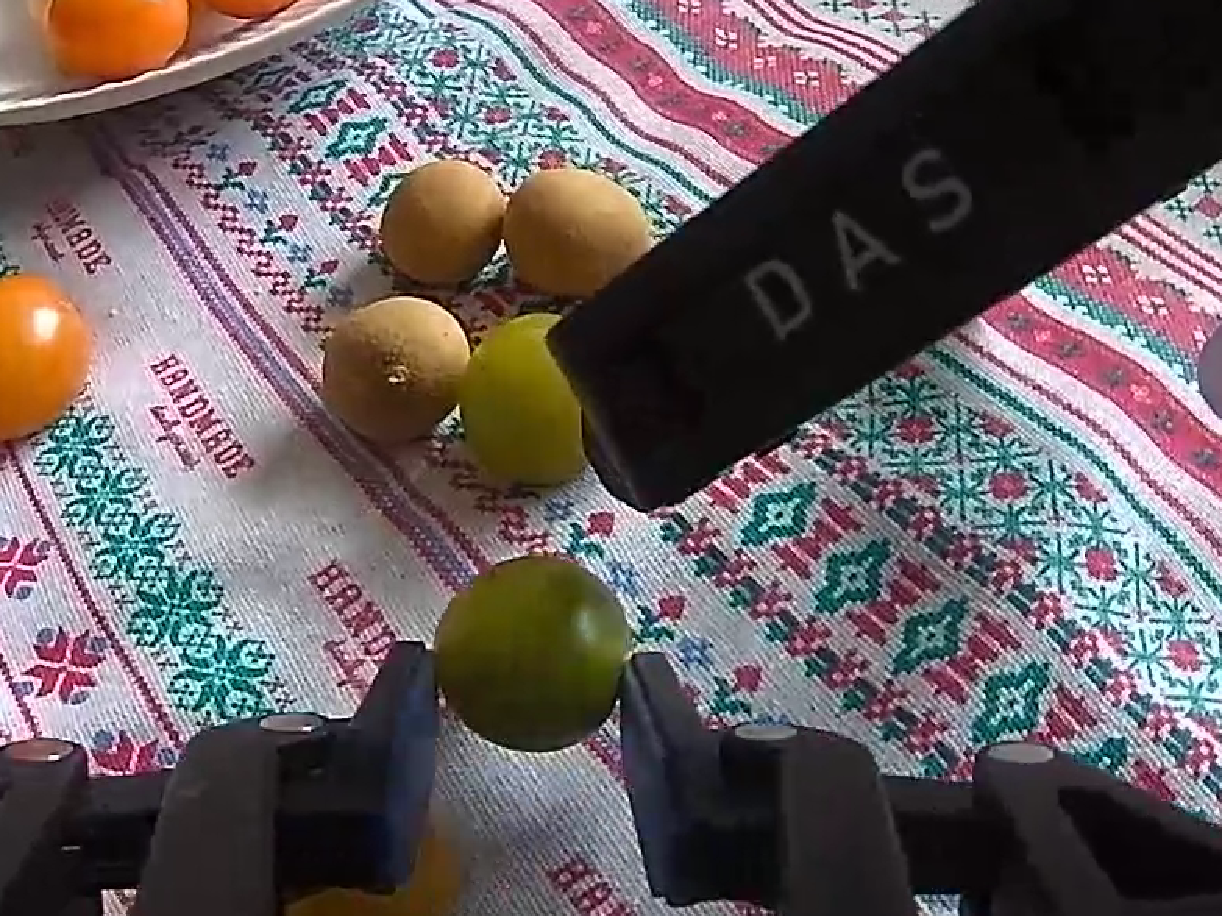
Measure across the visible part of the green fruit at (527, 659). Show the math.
Actual size ≈ 2.4 cm
Endpoints: (503, 744), (557, 558)
Size in pixels = √((557 − 503)² + (744 − 558)²) = 194 px
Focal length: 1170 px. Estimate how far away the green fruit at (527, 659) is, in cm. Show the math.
Depth = focal length × actual size / size in pixels = 1170 × 2.4 / 194 = 14.5 cm
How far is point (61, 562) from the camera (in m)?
0.207
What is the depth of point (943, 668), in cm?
17.1
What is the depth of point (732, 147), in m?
0.256
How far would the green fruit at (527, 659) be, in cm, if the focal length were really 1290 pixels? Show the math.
Depth = focal length × actual size / size in pixels = 1290 × 2.4 / 194 = 16.0 cm
